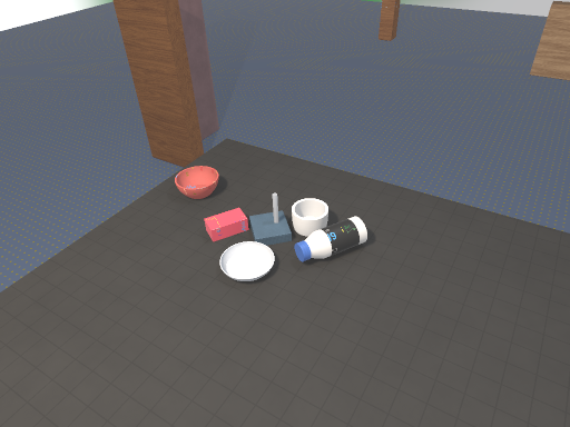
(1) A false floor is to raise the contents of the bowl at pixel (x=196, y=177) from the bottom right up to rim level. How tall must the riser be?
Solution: Roughly 3.2 centimeters
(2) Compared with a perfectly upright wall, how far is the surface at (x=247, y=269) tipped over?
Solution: Roughly 90 deg
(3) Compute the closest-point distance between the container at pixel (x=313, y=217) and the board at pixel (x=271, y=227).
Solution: Roughly 0.9 centimeters
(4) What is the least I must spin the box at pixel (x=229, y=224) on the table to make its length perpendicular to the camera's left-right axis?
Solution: Roughly 64 deg
